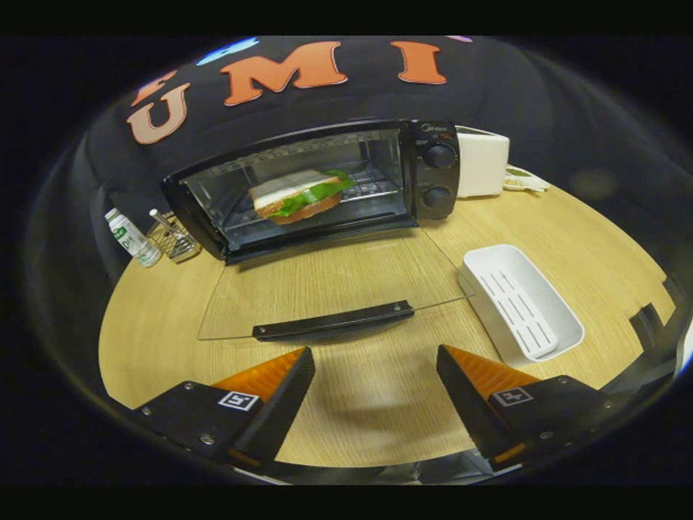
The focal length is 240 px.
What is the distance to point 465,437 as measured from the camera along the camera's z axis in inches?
4.68

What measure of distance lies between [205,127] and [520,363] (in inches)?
36.61

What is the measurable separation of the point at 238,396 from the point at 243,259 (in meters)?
0.278

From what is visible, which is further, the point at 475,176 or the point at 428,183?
the point at 475,176

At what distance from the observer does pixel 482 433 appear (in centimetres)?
5.8

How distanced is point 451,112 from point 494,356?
2.517 ft

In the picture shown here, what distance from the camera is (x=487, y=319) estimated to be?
18.7cm

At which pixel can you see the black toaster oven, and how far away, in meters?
[317,183], 0.278 meters

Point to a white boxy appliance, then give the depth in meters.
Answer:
(483, 164), 0.320 meters

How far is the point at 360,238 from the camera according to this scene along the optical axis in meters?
0.353

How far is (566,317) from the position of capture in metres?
0.140

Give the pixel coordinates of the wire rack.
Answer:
[368, 189]

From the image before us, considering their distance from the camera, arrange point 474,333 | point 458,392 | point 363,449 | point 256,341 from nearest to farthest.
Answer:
1. point 458,392
2. point 363,449
3. point 474,333
4. point 256,341

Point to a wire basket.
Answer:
(174, 239)

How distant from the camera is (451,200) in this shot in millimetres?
288

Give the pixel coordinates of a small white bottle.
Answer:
(131, 237)

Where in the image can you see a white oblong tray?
(522, 302)

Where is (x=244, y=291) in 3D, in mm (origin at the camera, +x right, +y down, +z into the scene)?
(-147, 49, 321)

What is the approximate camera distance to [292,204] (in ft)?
0.889

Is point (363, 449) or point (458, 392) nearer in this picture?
point (458, 392)

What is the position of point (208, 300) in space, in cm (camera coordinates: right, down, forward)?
(-21.9, 6.8, 32.8)

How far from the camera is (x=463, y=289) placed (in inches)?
9.18

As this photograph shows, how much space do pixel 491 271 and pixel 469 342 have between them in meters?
0.095
